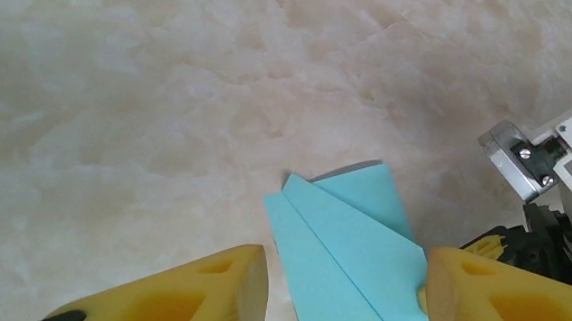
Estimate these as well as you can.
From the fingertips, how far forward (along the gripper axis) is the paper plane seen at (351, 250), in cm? 14.8 cm
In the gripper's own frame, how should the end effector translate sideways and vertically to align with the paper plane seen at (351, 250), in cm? right: 0.3 cm; down: 13.9 cm
